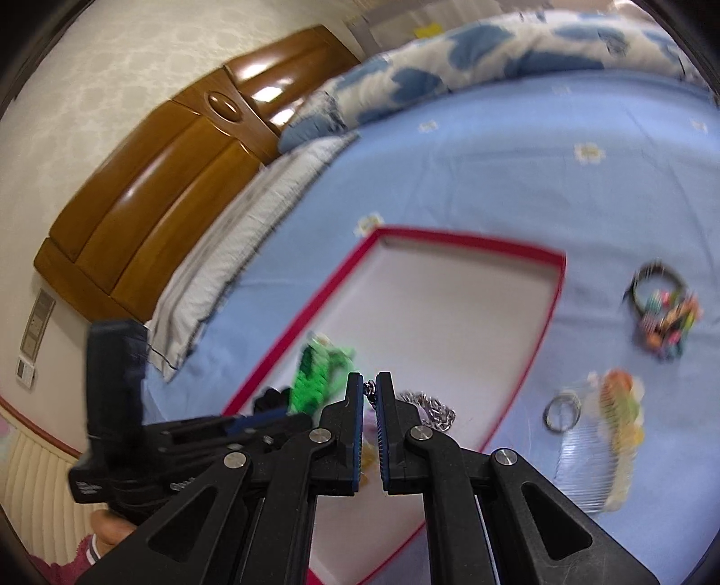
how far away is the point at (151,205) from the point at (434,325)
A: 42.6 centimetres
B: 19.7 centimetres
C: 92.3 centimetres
C

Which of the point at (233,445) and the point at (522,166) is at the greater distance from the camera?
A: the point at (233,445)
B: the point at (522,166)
B

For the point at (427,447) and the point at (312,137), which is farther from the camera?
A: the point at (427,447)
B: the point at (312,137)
B

